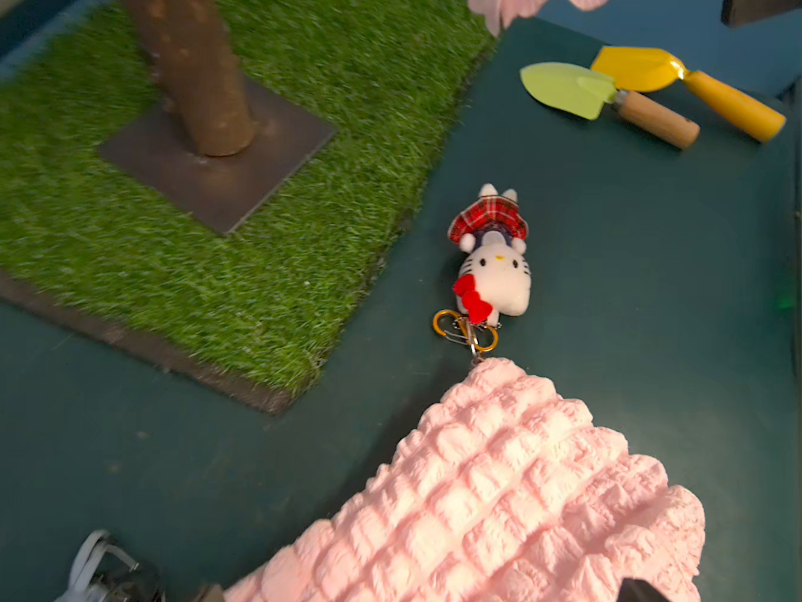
Would you say the white cat plush decoration seen at (494,269) is less than 39 centimeters from the gripper's fingertips? yes
Please report the left/right offset of the pale-pink bubble-textured bag seen at (477,530) from the gripper. Report lengths in centimeters. 2.8 to the right
At what distance from the camera does the pale-pink bubble-textured bag seen at (477,530) appear in centimeters? Leave out the unit. 20.6
